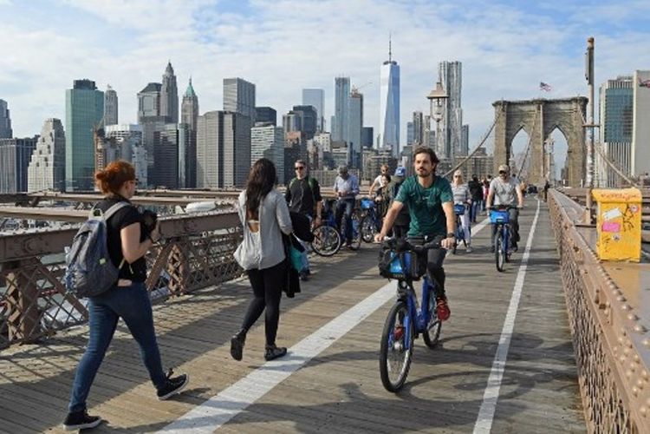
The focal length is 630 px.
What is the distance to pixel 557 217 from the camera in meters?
12.5

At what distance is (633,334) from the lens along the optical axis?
234cm

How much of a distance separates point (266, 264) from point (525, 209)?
84.1ft

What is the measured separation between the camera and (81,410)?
3.88 m

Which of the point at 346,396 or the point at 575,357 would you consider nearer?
the point at 346,396

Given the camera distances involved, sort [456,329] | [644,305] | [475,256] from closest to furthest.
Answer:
[644,305] < [456,329] < [475,256]

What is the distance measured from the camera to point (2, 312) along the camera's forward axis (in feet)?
18.5

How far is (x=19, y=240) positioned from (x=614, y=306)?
4.64m

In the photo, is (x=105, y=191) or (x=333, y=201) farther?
(x=333, y=201)

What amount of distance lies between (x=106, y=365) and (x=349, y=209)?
7.49 m

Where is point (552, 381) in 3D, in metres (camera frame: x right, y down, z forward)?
(1.74, 1.26, 4.84)

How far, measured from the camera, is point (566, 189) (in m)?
35.7

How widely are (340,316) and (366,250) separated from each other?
5.55 m

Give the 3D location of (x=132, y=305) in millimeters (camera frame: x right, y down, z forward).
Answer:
(-1224, 558, 4020)

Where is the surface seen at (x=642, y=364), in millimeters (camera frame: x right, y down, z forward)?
(1029, 479, 2053)

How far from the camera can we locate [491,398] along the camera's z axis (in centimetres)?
448

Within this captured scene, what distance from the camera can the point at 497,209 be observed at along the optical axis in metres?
10.7

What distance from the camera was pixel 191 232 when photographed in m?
7.72

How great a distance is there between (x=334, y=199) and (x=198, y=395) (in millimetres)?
8597

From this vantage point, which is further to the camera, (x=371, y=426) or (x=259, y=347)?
(x=259, y=347)

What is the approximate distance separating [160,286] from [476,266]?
5293 mm

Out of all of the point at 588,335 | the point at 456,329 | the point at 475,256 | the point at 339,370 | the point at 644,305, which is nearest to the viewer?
the point at 644,305

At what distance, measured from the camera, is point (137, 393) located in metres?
4.55
